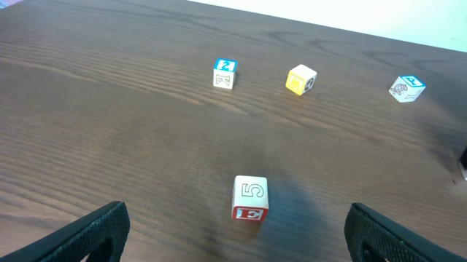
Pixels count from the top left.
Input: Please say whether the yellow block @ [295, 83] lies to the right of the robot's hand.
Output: yes
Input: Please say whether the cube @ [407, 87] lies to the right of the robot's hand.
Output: yes
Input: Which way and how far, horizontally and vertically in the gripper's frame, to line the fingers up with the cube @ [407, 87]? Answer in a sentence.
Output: To center the cube @ [407, 87] on the tool axis, the gripper moves 260 millimeters right and 24 millimeters down.
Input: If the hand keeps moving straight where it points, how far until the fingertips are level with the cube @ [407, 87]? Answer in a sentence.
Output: In the pointing direction, the distance still to close between the jaws and the cube @ [407, 87] is 276 millimeters.
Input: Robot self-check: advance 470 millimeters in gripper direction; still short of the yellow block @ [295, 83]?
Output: no
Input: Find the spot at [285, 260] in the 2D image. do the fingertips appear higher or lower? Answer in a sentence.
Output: The fingertips are higher in the 2D image.
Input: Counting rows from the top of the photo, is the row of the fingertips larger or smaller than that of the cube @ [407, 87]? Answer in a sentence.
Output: The row number is larger for the fingertips.
